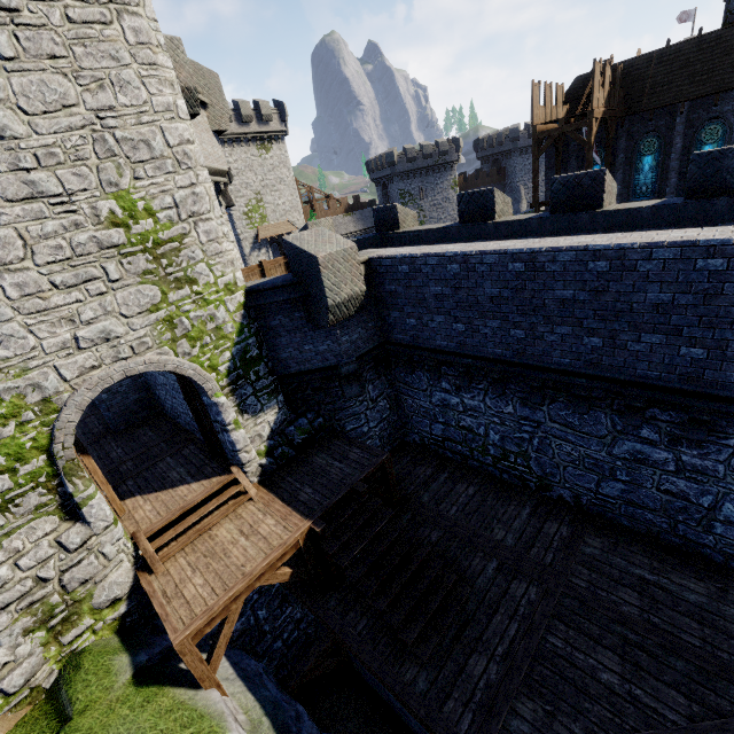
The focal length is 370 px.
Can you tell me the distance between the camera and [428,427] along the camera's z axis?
12.6m

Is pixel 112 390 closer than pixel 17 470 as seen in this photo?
No

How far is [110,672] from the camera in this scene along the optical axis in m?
7.02

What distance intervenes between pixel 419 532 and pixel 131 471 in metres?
8.55

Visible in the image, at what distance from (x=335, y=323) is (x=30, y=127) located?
6.74 meters

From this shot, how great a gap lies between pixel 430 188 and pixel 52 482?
57.9 meters

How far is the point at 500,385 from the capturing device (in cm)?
968

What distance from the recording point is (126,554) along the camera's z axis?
8125 millimetres

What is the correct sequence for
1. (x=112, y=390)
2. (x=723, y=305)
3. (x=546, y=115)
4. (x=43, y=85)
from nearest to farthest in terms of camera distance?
(x=723, y=305)
(x=43, y=85)
(x=112, y=390)
(x=546, y=115)

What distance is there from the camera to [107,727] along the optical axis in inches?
248

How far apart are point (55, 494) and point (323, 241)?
7839 millimetres

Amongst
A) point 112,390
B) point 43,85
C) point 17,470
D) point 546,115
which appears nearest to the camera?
point 43,85

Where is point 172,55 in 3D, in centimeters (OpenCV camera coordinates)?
(-549, -880, 1037)

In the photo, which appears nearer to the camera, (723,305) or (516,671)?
(723,305)

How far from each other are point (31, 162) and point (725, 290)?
1144cm

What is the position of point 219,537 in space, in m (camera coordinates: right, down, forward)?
(-3.48, 4.02, 8.67)

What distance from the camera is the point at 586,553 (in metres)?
8.73

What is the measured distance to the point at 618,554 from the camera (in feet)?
28.1

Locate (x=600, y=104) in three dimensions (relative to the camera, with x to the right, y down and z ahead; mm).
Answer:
(12927, -14516, 20328)

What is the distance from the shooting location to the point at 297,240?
9070mm

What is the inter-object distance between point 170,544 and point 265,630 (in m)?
3.87

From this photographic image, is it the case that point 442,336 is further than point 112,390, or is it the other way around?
point 112,390

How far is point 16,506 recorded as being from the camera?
6.84 metres
